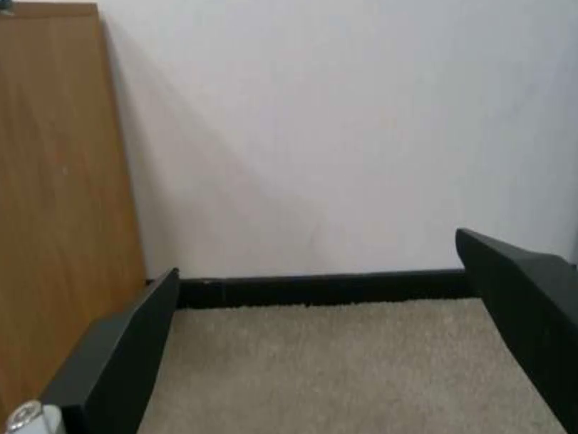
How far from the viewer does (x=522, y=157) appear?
599 mm

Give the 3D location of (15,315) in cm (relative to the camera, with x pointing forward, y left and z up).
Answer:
(38.5, 29.9, -8.0)

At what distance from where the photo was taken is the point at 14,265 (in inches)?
15.07

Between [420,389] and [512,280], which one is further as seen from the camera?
[420,389]

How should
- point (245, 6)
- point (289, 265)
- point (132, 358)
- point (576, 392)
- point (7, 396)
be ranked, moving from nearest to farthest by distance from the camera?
1. point (576, 392)
2. point (132, 358)
3. point (7, 396)
4. point (245, 6)
5. point (289, 265)

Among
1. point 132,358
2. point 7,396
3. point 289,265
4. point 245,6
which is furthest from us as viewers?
point 289,265

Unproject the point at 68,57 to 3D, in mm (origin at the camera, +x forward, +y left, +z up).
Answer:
(471, 300, 162)

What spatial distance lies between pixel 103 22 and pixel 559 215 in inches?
32.89

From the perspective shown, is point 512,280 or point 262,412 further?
point 262,412

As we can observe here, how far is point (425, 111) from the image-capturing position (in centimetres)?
57.9

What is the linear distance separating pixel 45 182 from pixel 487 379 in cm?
67.9

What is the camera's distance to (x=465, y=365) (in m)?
0.589

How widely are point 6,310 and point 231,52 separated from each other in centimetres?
38.9

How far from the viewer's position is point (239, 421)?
20.86 inches

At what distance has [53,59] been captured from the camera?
1.453 ft

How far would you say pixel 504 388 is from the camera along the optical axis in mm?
551

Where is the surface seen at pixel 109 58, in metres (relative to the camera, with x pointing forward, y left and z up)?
(0.565, 0.292, 0.193)

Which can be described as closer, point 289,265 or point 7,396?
point 7,396

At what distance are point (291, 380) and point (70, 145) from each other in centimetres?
42.1

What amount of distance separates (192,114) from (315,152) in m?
0.215

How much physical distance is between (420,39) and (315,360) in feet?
1.424

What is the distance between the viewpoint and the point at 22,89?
0.392 meters

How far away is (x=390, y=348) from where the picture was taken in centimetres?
62.0
